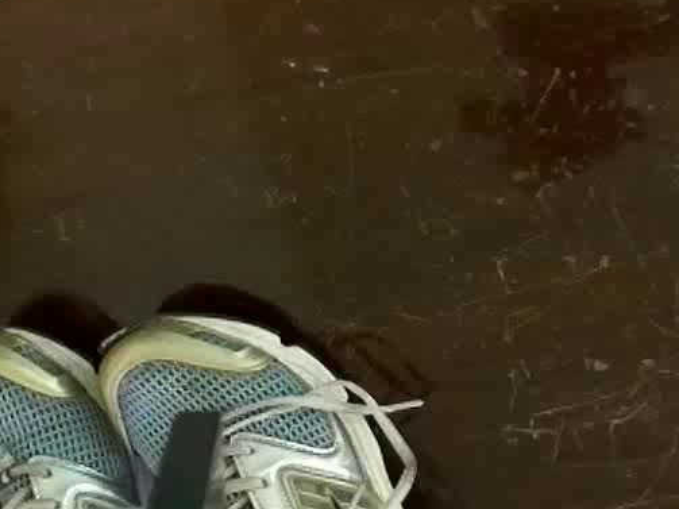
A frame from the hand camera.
Question: Estimate how far from the lens the spot at pixel column 339, row 411 is. (Unit: mm) Roughly is fine. Leave out the unit.
Answer: 476

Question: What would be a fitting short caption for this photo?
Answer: Sneakers on a scuffed dark floor

Question: What is the depth value of the point located at column 385, row 142? (Unit: mm) Roughly is fine. Leave out the unit.
Answer: 491

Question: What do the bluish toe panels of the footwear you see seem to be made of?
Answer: They seem to be made of a mesh fabric.

Question: Between the spot at pixel column 575, row 374 and the point located at column 385, row 142, how far is it? (Unit: mm) Roughly is fine. Leave out the unit.
Answer: 150

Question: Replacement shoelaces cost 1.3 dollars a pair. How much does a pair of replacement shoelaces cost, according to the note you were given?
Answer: A pair of replacement shoelaces costs 1.3 dollars.

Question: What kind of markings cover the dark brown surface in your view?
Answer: Pale scratches and specks

Question: Next, the distance between the spot at pixel column 505, row 114 and the spot at pixel column 505, row 272. (Unit: mm) Roughly is fine. Leave out the unit.
Answer: 77

